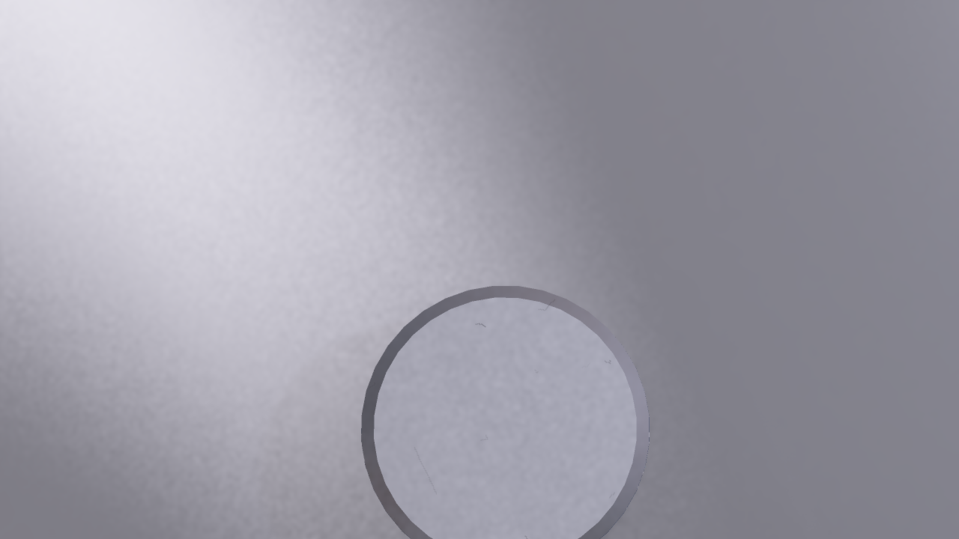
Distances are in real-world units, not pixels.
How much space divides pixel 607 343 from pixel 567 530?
0.056 metres

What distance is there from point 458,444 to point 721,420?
88 millimetres

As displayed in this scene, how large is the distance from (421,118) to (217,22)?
7.2 centimetres

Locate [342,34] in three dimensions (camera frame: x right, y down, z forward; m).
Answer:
(-0.043, -0.074, 0.675)

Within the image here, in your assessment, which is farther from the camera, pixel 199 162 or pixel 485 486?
pixel 199 162

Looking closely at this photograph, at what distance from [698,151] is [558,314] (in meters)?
0.079

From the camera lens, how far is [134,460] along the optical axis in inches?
25.96

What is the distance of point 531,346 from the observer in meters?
0.626

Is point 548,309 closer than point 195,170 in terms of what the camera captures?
Yes

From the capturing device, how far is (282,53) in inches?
26.56

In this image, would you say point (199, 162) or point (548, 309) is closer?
point (548, 309)

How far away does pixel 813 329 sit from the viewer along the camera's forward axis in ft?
2.168

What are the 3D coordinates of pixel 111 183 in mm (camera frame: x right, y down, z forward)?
(-116, -27, 670)

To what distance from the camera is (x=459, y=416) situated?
24.58 inches

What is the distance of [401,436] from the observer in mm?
624

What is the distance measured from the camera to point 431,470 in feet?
2.042

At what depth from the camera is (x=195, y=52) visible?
0.675m

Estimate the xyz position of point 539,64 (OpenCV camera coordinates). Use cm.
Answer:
(1.9, -6.5, 67.3)

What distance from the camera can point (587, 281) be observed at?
664 mm
